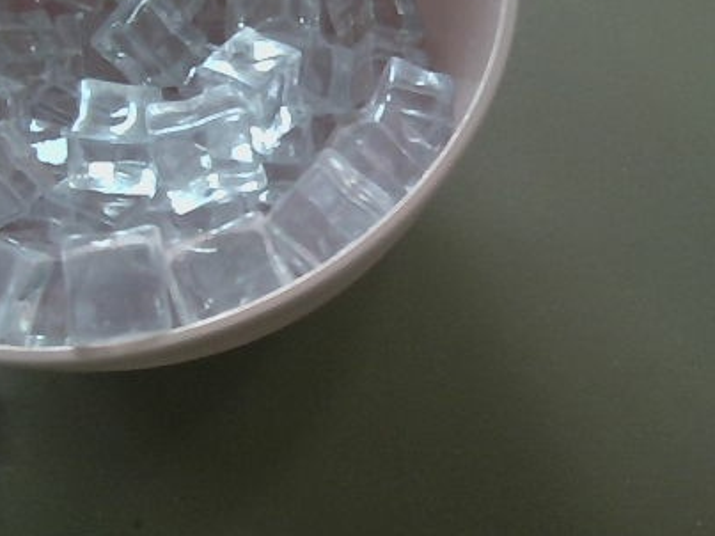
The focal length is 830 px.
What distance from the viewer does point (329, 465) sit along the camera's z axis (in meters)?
0.250

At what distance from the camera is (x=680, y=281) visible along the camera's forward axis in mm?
267

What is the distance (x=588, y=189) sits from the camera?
279 mm

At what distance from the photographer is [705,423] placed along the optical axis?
252mm

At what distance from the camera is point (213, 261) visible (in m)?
0.195

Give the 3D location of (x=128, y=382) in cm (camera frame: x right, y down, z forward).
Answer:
(-7.2, 3.6, 25.9)

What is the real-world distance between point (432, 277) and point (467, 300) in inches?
0.53

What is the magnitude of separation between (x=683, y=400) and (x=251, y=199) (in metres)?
0.145

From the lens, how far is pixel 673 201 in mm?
277

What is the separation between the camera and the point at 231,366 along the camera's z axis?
0.854 ft

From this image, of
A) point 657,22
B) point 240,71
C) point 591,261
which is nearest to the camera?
point 240,71

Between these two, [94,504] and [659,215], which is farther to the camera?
[659,215]

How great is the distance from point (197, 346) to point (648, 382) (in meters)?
0.147

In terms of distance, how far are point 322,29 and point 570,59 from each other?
0.334 ft

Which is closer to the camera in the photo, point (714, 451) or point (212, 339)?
point (212, 339)

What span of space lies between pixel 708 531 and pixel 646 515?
0.017m

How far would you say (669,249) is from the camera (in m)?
0.271

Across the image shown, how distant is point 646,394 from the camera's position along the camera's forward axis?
255 mm

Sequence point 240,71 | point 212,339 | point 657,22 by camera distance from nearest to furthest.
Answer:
point 212,339, point 240,71, point 657,22

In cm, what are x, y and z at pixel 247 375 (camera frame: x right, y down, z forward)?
(-3.5, 3.4, 25.9)

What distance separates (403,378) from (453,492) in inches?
1.42

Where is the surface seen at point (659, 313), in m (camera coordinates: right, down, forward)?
(0.094, 0.014, 0.264)

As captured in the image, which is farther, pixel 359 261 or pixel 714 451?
pixel 714 451
